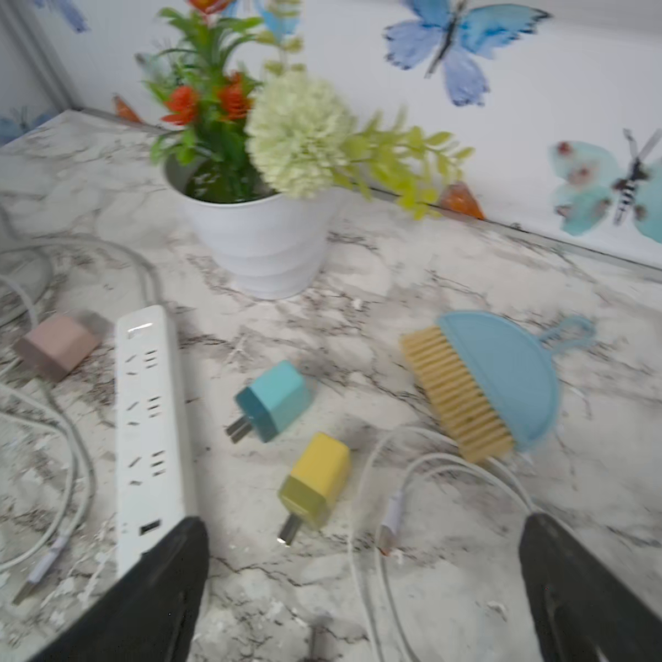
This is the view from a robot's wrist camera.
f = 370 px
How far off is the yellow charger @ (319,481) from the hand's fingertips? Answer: 0.132 metres
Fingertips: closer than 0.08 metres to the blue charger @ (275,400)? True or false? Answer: false
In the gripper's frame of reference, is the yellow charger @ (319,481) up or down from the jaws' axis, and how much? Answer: down 0.087 metres
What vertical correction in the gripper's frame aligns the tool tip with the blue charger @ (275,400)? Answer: down 0.066 metres
